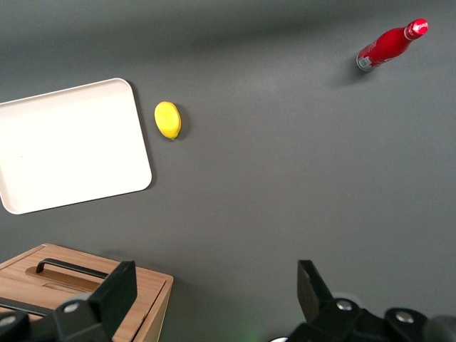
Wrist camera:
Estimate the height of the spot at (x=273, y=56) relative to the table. about 0.0 centimeters
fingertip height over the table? about 51.2 centimeters
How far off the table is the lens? about 66.1 centimeters
